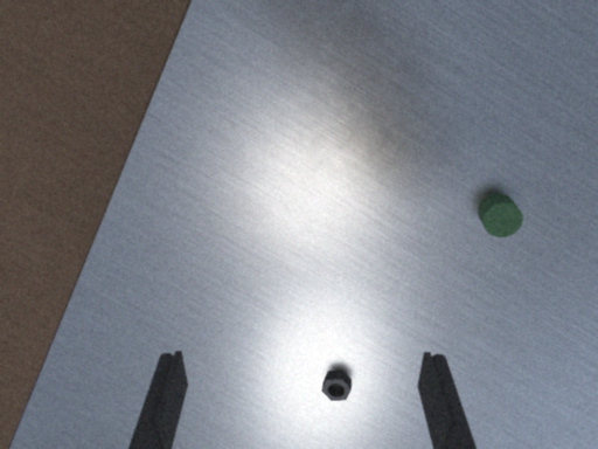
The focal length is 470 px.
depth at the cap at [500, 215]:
22cm
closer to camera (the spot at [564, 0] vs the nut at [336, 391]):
The spot at [564, 0]
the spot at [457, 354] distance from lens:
27cm
